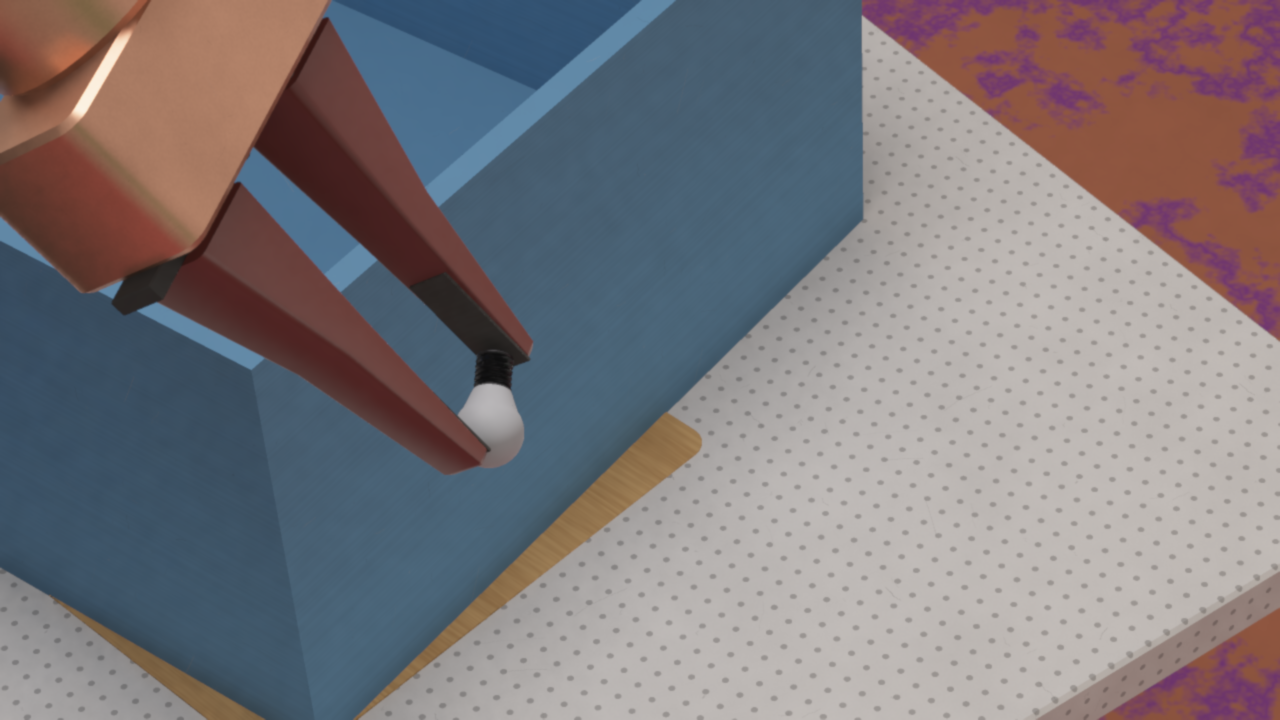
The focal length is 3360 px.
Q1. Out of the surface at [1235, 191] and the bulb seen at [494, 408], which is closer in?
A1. the bulb seen at [494, 408]

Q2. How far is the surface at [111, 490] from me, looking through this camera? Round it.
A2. about 1.4 m

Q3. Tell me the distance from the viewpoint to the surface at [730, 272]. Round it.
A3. about 1.5 m

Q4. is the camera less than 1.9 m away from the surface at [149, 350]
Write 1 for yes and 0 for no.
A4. 1

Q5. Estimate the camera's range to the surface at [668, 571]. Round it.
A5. about 1.5 m

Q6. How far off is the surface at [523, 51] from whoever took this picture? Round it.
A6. about 1.7 m

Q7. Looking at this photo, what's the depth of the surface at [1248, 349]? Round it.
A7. about 1.5 m

